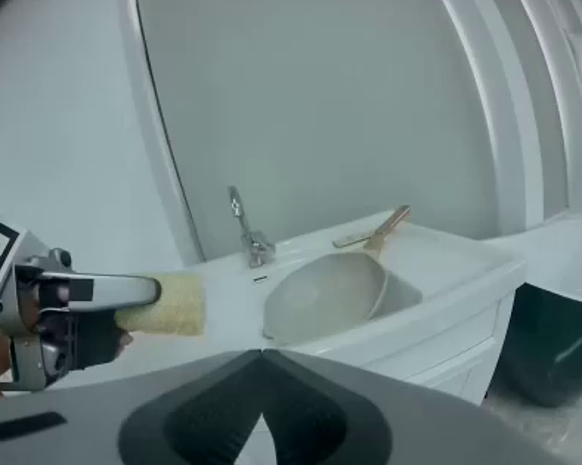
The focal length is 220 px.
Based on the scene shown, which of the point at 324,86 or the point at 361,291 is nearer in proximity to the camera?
the point at 361,291

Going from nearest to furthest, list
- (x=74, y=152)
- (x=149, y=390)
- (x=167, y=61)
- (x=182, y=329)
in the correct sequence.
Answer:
(x=149, y=390) < (x=182, y=329) < (x=74, y=152) < (x=167, y=61)

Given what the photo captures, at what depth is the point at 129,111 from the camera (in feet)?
1.879

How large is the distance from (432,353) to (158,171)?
84.3cm

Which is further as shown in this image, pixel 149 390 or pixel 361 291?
pixel 361 291

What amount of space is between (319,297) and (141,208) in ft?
2.025

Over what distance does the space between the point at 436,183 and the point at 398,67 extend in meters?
0.546

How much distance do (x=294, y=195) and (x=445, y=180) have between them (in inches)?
28.34

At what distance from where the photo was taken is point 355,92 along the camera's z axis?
80.9 cm

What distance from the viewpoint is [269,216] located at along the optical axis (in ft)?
2.775

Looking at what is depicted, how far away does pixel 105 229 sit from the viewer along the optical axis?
1.867 feet

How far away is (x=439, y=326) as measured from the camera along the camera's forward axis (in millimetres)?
281

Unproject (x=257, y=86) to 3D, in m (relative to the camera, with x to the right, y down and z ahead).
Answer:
(-0.117, -0.558, 0.753)

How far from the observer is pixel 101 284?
5.56 inches

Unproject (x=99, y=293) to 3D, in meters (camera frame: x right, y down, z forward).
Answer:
(-0.153, 0.050, 0.139)

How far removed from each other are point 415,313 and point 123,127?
903 mm

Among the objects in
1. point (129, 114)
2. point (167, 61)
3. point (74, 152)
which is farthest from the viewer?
point (167, 61)

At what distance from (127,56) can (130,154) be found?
1.327ft

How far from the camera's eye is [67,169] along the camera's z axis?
42.5cm

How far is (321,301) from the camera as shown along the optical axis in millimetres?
580

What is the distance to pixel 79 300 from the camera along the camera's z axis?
129 millimetres

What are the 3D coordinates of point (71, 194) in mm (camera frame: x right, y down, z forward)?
(-604, -109, 447)
